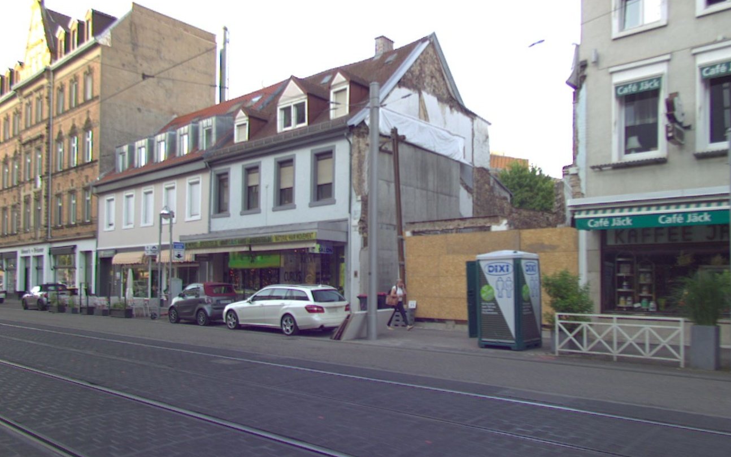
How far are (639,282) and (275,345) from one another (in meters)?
9.67

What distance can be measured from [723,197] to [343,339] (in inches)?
373

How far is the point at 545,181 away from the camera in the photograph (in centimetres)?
3806

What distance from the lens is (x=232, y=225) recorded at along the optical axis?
26110 mm

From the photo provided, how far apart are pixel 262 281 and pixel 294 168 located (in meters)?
4.99

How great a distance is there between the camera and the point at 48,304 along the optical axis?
29836 millimetres

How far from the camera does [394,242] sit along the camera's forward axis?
73.0 ft

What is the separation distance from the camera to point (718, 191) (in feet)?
40.3

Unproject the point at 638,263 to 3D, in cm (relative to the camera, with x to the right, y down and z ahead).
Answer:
(740, 94, 1546)

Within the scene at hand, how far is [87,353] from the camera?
10972mm

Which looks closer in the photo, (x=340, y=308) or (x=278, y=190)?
(x=340, y=308)

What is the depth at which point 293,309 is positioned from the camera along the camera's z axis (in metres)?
16.6

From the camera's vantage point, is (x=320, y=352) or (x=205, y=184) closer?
(x=320, y=352)

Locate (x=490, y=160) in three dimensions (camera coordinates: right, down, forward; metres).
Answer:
(6.43, -3.37, 29.60)

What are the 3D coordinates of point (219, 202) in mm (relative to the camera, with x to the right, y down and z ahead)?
(-7096, -1225, 27355)

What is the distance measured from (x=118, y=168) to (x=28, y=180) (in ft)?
42.6

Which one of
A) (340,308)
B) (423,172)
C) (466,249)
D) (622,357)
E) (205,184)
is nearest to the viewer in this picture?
(622,357)

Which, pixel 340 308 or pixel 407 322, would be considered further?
pixel 407 322

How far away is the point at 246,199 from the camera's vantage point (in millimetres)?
25790

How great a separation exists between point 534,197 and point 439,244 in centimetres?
2105

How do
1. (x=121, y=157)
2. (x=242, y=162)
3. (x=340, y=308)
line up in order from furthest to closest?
(x=121, y=157)
(x=242, y=162)
(x=340, y=308)

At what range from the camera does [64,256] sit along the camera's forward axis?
40.0 m

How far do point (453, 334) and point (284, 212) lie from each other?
9.82 m
